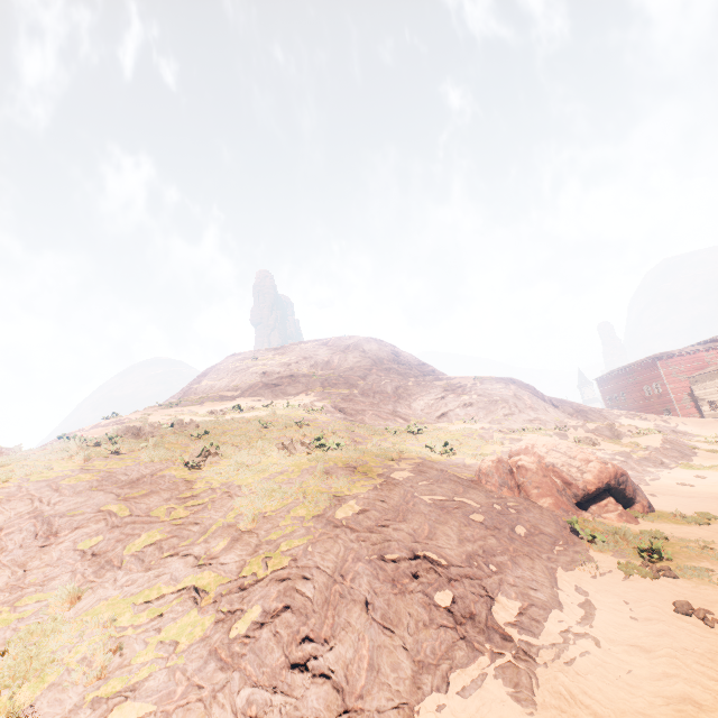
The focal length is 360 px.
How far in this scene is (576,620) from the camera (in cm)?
621

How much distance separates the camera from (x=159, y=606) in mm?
5844

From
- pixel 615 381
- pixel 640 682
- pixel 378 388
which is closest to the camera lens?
pixel 640 682

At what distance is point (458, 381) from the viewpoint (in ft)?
129

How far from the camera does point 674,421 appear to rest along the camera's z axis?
4097cm

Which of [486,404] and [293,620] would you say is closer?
[293,620]

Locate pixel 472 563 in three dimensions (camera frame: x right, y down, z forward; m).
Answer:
(2.31, 4.15, 7.28)

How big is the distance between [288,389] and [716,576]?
3060 cm

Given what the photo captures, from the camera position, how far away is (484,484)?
11.6 meters

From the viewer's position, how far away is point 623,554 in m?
8.59

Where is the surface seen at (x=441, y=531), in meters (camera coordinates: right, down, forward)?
(1.87, 3.90, 8.14)

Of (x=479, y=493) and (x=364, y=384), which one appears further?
(x=364, y=384)

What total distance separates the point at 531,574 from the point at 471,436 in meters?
11.8

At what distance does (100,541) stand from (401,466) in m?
8.04

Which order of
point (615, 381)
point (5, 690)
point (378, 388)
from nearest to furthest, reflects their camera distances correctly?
point (5, 690) → point (378, 388) → point (615, 381)

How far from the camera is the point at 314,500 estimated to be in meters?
8.54

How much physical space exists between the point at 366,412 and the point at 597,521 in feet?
65.1

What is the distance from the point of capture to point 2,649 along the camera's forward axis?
16.8ft

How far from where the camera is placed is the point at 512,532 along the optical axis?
8805 mm

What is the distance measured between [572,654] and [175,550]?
7.09m

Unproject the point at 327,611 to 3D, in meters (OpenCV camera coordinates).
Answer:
(-0.51, 4.04, 5.73)

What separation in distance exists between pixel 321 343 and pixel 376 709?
5069cm

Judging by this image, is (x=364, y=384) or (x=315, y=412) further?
(x=364, y=384)
